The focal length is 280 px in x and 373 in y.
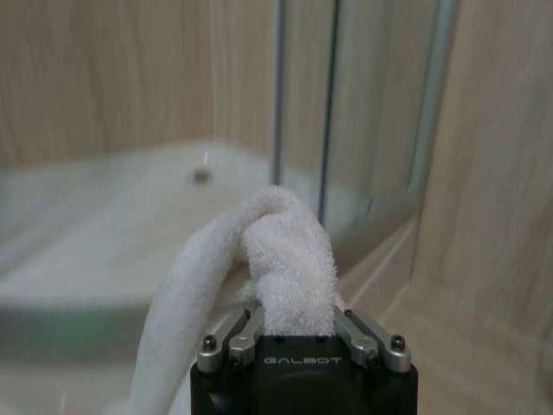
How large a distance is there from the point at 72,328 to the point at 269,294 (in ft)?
0.84

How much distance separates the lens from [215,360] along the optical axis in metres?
0.13

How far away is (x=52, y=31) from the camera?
2.082 feet

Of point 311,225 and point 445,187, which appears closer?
point 311,225

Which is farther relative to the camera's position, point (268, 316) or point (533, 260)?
point (533, 260)

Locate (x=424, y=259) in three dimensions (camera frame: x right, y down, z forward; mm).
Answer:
(394, 97, 764)

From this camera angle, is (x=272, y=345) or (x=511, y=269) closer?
(x=272, y=345)

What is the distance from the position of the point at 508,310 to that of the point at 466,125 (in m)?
0.34

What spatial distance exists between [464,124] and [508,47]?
0.424 ft

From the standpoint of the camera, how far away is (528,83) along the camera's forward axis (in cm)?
55.7

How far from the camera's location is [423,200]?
0.73m

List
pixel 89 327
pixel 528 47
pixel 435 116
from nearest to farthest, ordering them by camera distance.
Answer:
pixel 89 327, pixel 528 47, pixel 435 116

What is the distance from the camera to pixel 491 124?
0.61m

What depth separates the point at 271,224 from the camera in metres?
0.19

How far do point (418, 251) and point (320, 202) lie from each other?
0.49m

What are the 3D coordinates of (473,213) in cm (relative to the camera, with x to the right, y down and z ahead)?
(46.0, 0.3, 66.7)

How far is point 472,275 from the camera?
0.70m

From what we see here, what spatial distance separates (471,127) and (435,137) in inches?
2.90

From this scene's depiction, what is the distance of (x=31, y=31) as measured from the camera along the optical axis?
611 millimetres

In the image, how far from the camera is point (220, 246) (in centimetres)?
19.3

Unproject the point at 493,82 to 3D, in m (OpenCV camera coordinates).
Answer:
(0.450, -0.204, 0.590)

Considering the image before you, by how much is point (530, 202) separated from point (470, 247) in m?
0.14

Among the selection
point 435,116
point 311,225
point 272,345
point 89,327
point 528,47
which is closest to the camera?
point 272,345
